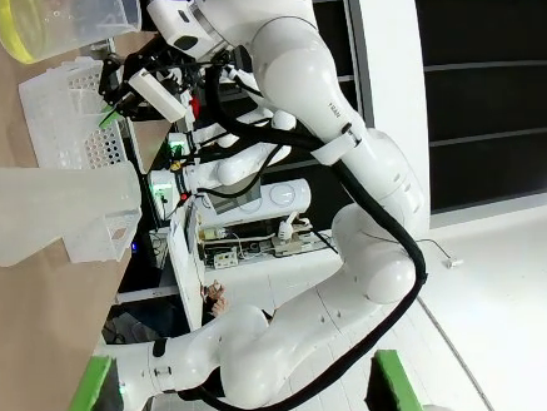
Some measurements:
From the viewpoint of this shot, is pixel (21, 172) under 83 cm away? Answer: Yes.
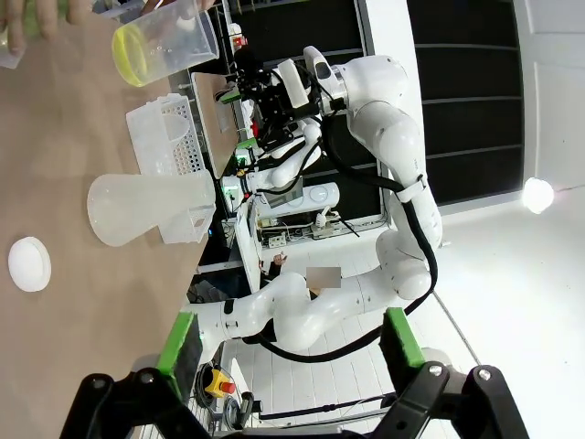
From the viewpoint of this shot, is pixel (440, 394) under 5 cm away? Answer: No.
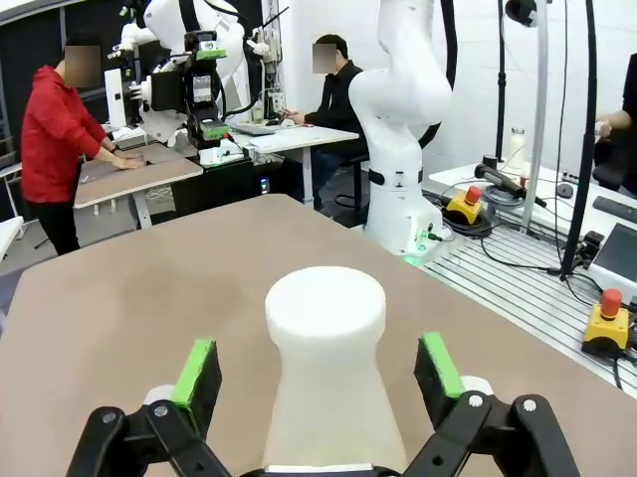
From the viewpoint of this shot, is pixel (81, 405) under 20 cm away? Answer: No.
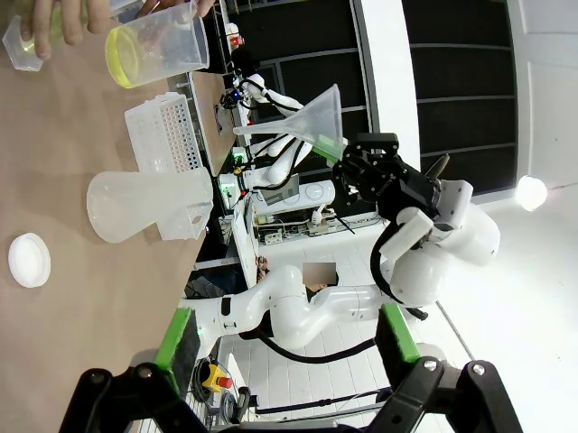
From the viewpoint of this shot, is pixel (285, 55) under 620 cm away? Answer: Yes.
